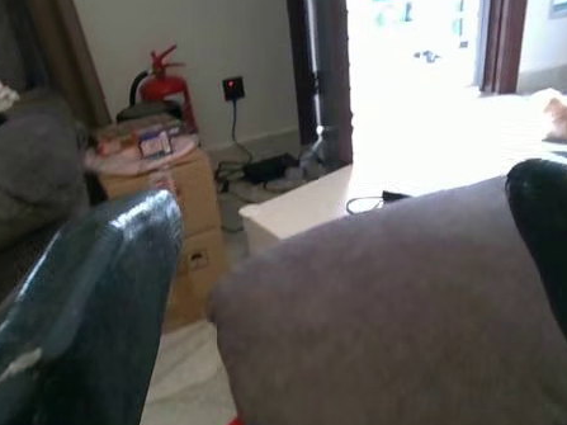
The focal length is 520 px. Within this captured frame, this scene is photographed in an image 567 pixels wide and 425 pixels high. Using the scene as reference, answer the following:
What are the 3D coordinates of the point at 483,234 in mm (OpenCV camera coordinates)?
(205, 22, 512)

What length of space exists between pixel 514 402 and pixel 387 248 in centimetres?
17.7

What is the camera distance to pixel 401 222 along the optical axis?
0.534 m

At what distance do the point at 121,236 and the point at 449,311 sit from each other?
16.76 inches

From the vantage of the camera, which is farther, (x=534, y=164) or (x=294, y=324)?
(x=294, y=324)

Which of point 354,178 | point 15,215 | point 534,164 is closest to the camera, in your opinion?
point 534,164

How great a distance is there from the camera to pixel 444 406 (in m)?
0.419

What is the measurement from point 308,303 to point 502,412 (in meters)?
0.193

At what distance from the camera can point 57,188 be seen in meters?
0.833

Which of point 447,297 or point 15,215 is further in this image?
point 15,215

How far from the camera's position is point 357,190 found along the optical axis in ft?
3.449

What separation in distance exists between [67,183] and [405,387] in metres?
0.658

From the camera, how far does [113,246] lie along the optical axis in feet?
0.228

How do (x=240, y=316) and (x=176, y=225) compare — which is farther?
(x=240, y=316)

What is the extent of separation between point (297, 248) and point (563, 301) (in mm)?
437

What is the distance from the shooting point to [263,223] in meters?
0.987

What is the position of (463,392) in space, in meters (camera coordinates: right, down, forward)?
(0.154, 0.154, 0.425)

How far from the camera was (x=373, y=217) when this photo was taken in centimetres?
55.1

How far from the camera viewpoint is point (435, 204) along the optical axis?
56.3 centimetres

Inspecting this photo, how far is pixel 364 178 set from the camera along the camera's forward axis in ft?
3.605

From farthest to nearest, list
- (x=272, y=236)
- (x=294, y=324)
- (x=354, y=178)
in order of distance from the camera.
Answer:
(x=354, y=178), (x=272, y=236), (x=294, y=324)

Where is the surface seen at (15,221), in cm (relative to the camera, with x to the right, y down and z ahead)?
(-42.5, 1.4, 81.3)

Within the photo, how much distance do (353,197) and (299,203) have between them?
0.109 m
